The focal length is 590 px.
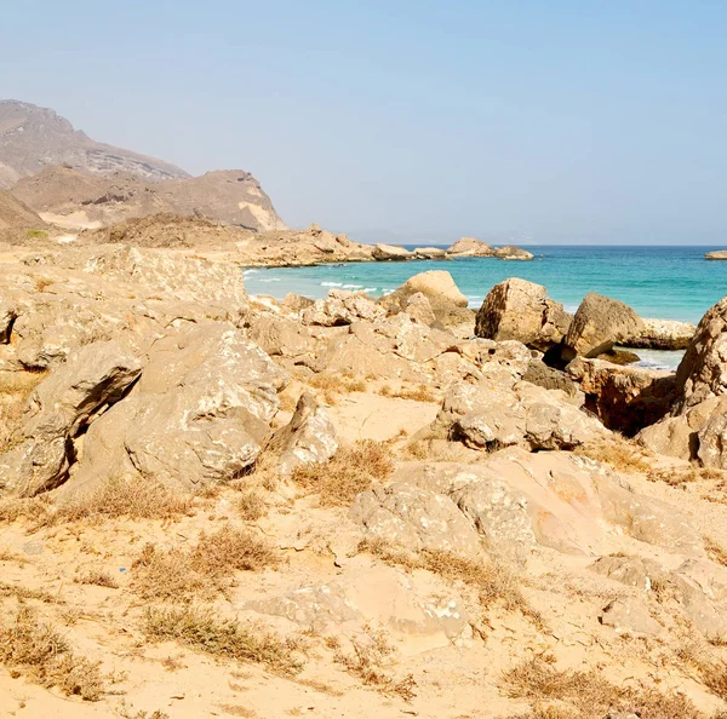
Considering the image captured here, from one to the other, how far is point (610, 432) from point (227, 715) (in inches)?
391

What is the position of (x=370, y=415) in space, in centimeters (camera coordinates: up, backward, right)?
(-119, -1238, 14)

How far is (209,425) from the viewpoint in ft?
25.9

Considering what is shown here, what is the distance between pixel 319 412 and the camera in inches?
363

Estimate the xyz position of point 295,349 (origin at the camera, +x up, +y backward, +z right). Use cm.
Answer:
(28, -1617, -189)

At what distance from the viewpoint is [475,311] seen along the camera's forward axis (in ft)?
94.9

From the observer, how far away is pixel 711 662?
209 inches

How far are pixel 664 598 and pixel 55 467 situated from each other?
7.36 meters

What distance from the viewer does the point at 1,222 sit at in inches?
2731

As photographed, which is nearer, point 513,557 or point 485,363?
point 513,557

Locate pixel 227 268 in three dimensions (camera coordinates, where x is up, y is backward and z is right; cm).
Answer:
(281, -1795, -418)

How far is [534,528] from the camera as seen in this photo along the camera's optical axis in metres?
7.32

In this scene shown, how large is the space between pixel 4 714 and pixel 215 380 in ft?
17.6

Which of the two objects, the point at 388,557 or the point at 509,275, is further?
the point at 509,275

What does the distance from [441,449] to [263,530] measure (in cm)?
385

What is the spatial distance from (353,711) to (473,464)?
4.74 m

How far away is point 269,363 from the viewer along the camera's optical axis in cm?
936

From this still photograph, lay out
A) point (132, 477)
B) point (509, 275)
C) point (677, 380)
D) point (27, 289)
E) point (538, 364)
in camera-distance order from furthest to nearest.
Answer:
1. point (509, 275)
2. point (538, 364)
3. point (677, 380)
4. point (27, 289)
5. point (132, 477)

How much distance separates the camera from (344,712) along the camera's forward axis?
161 inches

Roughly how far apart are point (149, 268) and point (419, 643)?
1317 centimetres

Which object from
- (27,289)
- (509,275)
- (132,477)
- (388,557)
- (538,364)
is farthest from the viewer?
(509,275)

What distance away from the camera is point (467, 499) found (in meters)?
7.20

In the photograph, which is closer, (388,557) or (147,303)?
(388,557)
